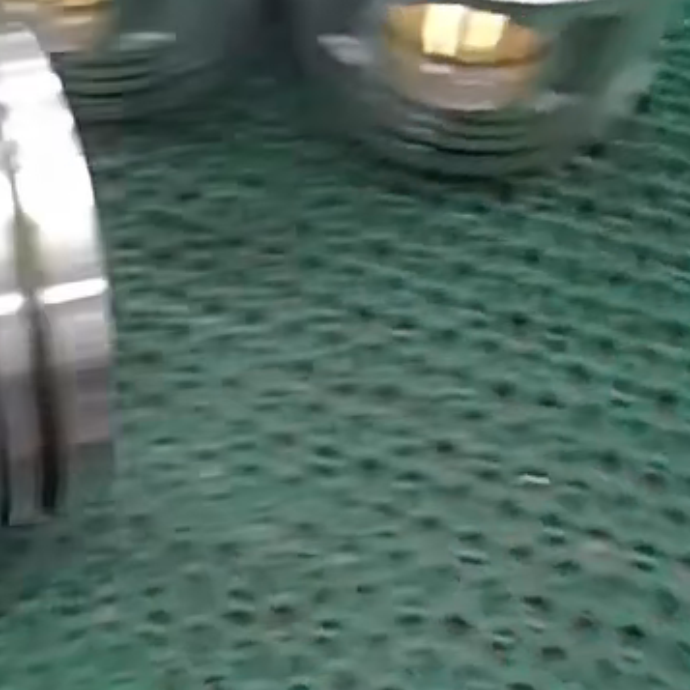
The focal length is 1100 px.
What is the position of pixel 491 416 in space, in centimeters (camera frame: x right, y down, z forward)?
(3.9, 1.8, 31.0)

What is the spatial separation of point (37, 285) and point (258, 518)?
0.382ft

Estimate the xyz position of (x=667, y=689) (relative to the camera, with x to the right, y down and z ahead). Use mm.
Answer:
(76, 82, 292)

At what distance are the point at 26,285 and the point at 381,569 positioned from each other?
134mm

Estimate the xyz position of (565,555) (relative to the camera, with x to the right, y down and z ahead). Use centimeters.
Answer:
(5.5, 5.2, 30.0)

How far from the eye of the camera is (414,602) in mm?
292

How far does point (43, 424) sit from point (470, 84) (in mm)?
146

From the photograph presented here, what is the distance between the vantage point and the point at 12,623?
0.280 meters

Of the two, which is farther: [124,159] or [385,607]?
[124,159]

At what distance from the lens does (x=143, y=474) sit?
293mm

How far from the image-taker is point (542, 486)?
306 millimetres

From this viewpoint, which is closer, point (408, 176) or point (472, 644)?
point (472, 644)

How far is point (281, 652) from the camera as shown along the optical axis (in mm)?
284

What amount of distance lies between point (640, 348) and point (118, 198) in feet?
0.506

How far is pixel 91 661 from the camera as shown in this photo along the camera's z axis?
27.9cm

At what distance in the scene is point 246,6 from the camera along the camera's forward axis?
312 mm

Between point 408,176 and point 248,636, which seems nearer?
point 248,636

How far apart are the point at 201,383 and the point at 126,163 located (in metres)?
0.073

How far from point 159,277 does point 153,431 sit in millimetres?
45

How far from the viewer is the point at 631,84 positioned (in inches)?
13.35

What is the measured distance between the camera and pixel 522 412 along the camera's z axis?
31.2 cm
